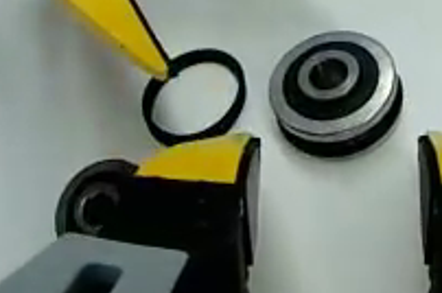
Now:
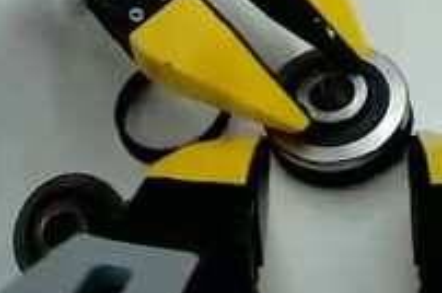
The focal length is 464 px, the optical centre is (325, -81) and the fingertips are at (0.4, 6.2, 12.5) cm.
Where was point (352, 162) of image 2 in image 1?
[346, 133]
